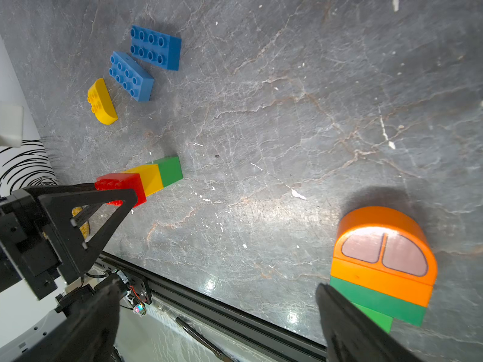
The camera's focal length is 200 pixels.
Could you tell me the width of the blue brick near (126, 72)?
0.035 m

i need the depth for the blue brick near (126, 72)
0.268 m

